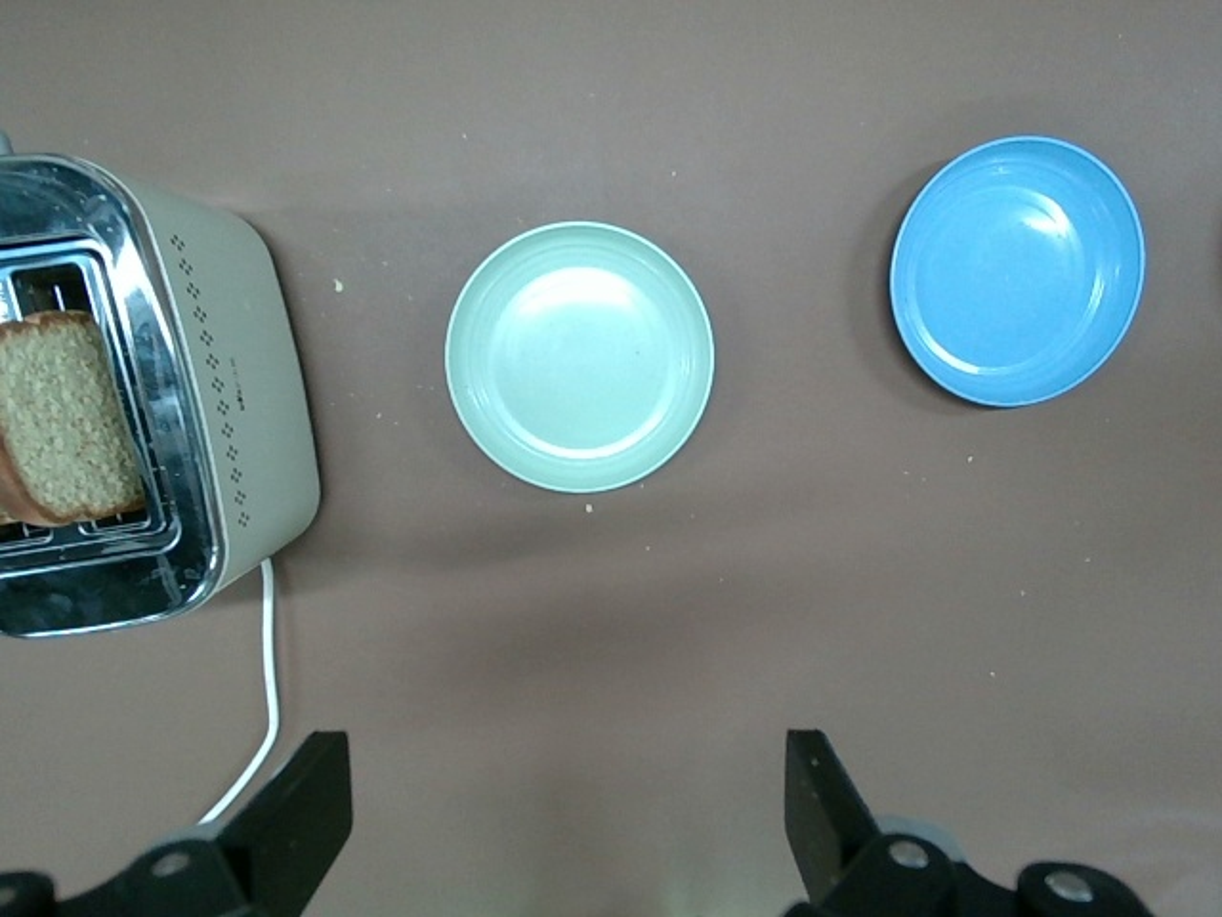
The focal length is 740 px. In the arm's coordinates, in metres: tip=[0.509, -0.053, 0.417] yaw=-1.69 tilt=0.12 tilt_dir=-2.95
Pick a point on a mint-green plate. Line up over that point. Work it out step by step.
Mint-green plate: at (579, 342)
Spot straight below the gripper: (584, 439)
Offset right in the image ≈ -0.002 m
Offset up in the image ≈ 0.075 m
Image right, in the arm's axes = (cos(yaw), sin(yaw)) = (cos(-1.69), sin(-1.69)) = (-0.119, -0.993)
Image up, in the arm's axes = (-sin(yaw), cos(yaw)) = (0.993, -0.119)
Move = offset right × image right + offset up × image up = -0.002 × (-0.119, -0.993) + 0.075 × (0.993, -0.119) = (0.075, -0.007) m
New position = tip + move = (0.509, -0.053) + (0.075, -0.007) = (0.584, -0.060) m
Length of the move = √(0.075² + (-0.007)²) = 0.075 m
Lined up already (within 0.02 m)? 0.075 ≥ 0.02, so no
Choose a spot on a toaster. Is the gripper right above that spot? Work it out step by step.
Toaster: at (176, 281)
Spot straight below the gripper: (584, 439)
Offset right in the image ≈ -0.215 m
Offset up in the image ≈ 0.117 m
Image right, in the arm's axes = (cos(yaw), sin(yaw)) = (cos(-1.69), sin(-1.69)) = (-0.119, -0.993)
Image up, in the arm's axes = (-sin(yaw), cos(yaw)) = (0.993, -0.119)
Move = offset right × image right + offset up × image up = -0.215 × (-0.119, -0.993) + 0.117 × (0.993, -0.119) = (0.142, 0.200) m
New position = tip + move = (0.509, -0.053) + (0.142, 0.200) = (0.651, 0.147) m
Length of the move = √(0.142² + 0.200²) = 0.245 m
Lined up (within 0.02 m)? 0.245 ≥ 0.02, so no
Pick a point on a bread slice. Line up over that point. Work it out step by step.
Bread slice: at (69, 469)
Spot straight below the gripper: (584, 439)
Offset right in the image ≈ -0.258 m
Offset up in the image ≈ 0.025 m (measured in the arm's xy plane; from this camera angle, the point appears below the landing spot)
Image right, in the arm's axes = (cos(yaw), sin(yaw)) = (cos(-1.69), sin(-1.69)) = (-0.119, -0.993)
Image up, in the arm's axes = (-sin(yaw), cos(yaw)) = (0.993, -0.119)
Move = offset right × image right + offset up × image up = -0.258 × (-0.119, -0.993) + 0.025 × (0.993, -0.119) = (0.056, 0.253) m
New position = tip + move = (0.509, -0.053) + (0.056, 0.253) = (0.565, 0.200) m
Length of the move = √(0.056² + 0.253²) = 0.259 m
Lined up already (within 0.02 m)? 0.259 ≥ 0.02, so no
